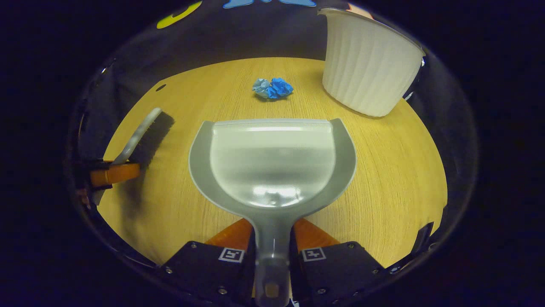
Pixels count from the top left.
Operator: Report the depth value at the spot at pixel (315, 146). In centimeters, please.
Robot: 15.3 centimeters or so.
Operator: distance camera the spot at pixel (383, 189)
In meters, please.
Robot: Close to 0.122 meters.
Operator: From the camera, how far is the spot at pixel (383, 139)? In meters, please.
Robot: Estimated at 0.157 meters.
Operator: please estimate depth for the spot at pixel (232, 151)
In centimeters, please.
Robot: It's roughly 15.5 centimeters from the lens.
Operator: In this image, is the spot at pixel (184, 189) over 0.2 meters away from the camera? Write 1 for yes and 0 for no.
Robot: 0
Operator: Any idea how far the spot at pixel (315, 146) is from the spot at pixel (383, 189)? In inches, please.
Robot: roughly 4.3 inches
